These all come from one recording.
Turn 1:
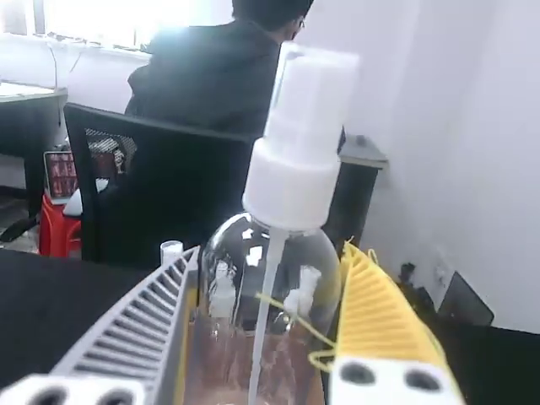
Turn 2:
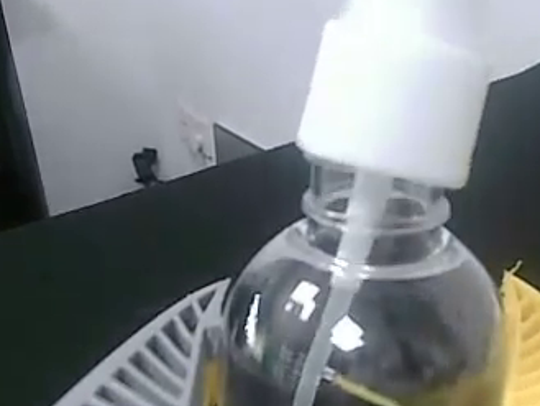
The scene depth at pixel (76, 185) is 173.5cm.
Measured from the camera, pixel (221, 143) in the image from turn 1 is 77.1cm away.
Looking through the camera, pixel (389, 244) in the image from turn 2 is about 10.4cm away.
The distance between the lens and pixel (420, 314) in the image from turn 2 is 10.1cm.
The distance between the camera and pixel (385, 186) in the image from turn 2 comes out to 10.2cm.
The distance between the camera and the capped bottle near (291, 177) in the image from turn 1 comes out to 10.1cm.
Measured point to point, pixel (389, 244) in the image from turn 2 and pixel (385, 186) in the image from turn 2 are 0.8cm apart.
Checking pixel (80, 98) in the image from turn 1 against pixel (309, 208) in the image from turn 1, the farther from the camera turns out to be pixel (80, 98) in the image from turn 1.
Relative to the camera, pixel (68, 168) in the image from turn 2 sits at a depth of 172.2cm.
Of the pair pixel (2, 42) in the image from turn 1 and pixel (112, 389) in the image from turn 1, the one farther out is pixel (2, 42) in the image from turn 1.
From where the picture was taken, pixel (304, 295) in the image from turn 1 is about 10.9cm away.
